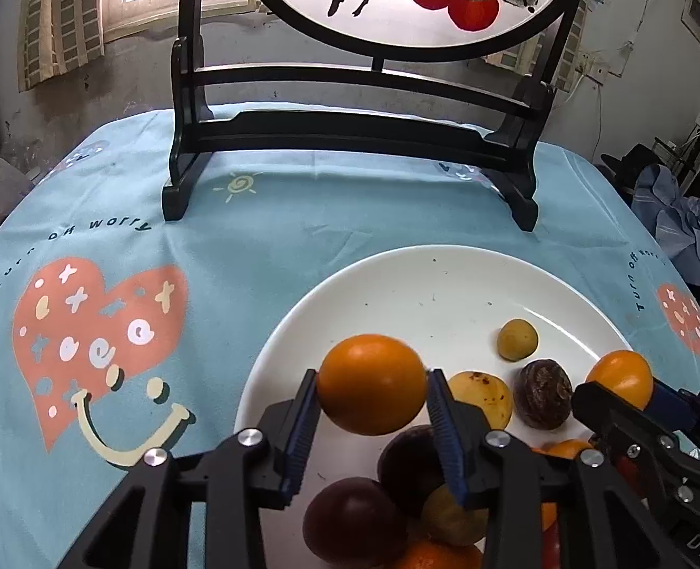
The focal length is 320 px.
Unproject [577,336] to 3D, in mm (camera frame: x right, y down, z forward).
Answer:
(161, 36, 187)

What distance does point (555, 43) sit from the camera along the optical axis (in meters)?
0.202

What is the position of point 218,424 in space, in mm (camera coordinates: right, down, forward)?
(-68, 71, 144)

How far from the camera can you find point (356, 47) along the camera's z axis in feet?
0.741

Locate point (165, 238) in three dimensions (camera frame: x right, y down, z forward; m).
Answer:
(-0.141, -0.036, 0.216)

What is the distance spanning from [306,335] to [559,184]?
420 mm

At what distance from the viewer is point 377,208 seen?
0.885ft

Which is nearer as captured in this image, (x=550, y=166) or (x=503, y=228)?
(x=503, y=228)

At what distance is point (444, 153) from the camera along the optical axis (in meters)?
0.305

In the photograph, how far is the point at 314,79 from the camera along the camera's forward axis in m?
0.241

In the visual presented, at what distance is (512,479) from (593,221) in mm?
397

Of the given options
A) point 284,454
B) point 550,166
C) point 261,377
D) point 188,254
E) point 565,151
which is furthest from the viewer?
point 565,151

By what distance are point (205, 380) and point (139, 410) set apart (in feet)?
0.143

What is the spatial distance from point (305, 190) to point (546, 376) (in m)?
0.235

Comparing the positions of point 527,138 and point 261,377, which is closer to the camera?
point 261,377

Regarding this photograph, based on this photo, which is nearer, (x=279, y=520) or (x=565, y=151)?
(x=279, y=520)

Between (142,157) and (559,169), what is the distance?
0.584 m

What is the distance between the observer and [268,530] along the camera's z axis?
0.097 metres

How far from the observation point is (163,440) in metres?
0.132

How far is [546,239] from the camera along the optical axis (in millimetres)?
288

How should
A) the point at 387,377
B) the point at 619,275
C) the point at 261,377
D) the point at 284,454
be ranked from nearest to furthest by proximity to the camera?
the point at 284,454 → the point at 387,377 → the point at 261,377 → the point at 619,275

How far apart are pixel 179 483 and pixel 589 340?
24.6 centimetres

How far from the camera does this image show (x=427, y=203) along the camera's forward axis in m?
0.288
